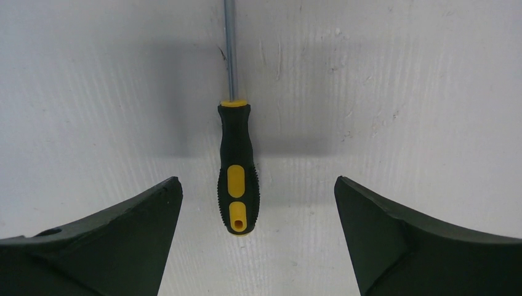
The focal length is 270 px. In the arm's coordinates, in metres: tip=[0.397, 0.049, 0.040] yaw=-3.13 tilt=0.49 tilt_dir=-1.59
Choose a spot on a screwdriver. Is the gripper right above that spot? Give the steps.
Screwdriver: pixel (238, 185)
Going straight down, the gripper lands at: (258, 178)
Offset right in the image ≈ -0.011 m
Offset up in the image ≈ 0.000 m
Image right, in the arm's axes = (cos(yaw), sin(yaw)) = (cos(-3.13), sin(-3.13)) = (-1.000, -0.012)
Image up, in the arm's axes = (-sin(yaw), cos(yaw)) = (0.012, -1.000)
Move = offset right × image right + offset up × image up = -0.011 × (-1.000, -0.012) + 0.000 × (0.012, -1.000) = (0.011, 0.000) m
New position = tip + move = (0.397, 0.049) + (0.011, 0.000) = (0.408, 0.049) m
Length of the move = √(0.011² + 0.000²) = 0.011 m
Lined up (within 0.02 m)? 0.011 < 0.02, so yes
